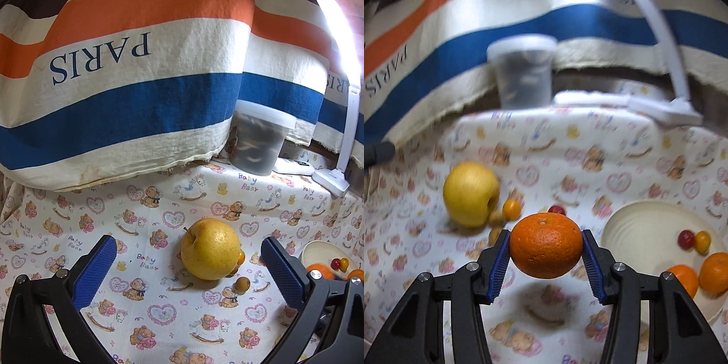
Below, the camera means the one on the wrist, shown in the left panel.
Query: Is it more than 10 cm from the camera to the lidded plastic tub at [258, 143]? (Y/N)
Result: Y
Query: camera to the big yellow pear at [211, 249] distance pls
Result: The big yellow pear at [211, 249] sits about 19.6 cm away.
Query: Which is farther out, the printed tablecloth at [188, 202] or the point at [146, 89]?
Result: The printed tablecloth at [188, 202] sits farther back.
